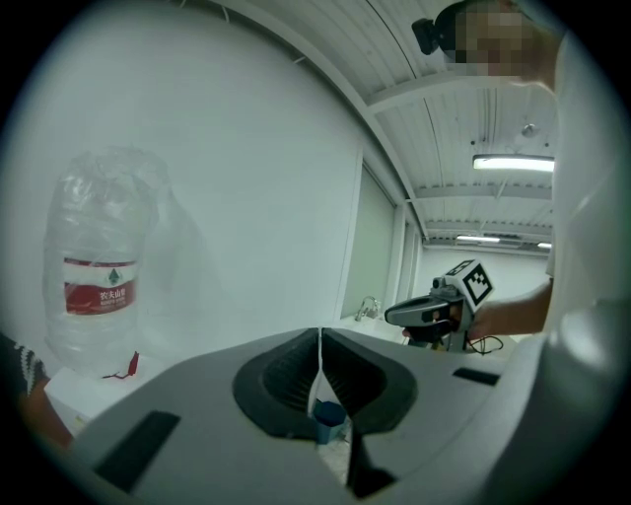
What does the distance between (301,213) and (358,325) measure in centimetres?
109.0

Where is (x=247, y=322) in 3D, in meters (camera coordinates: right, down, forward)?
(-0.349, 0.352, 0.658)

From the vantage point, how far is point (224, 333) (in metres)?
0.571

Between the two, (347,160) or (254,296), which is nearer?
(254,296)

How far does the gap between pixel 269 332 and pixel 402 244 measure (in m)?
2.710

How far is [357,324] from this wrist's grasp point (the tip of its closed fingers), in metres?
1.358

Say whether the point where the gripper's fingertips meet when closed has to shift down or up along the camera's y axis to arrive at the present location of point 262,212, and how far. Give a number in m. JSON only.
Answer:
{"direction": "up", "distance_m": 0.244}

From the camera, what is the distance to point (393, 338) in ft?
3.373

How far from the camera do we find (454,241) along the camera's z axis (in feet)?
13.396

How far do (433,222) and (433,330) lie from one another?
14.873ft

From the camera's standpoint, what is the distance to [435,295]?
0.238 meters

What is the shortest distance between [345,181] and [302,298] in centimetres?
96.2

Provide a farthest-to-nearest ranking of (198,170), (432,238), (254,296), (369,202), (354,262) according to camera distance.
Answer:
(432,238) > (369,202) > (354,262) > (254,296) > (198,170)

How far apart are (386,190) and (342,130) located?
1.411 meters

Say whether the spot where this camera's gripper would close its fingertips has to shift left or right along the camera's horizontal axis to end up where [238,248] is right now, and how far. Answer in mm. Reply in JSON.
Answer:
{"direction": "left", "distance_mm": 367}

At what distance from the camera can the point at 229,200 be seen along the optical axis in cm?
57.5

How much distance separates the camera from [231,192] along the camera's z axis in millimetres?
576

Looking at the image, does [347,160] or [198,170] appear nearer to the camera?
[198,170]

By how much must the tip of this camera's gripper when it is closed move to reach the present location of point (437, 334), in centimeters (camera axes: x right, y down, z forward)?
(20.2, 9.4, 9.0)

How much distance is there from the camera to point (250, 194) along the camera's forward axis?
642 mm

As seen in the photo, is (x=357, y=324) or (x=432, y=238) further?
(x=432, y=238)

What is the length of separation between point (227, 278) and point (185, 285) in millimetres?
175

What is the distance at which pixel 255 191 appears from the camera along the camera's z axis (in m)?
0.658

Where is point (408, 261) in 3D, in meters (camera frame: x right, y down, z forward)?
(2.093, 0.245, 3.140)

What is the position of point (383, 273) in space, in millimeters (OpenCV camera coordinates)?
(1057, 366, 2304)

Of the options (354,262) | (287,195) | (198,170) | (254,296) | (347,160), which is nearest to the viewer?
(198,170)

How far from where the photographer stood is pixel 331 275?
1087 millimetres
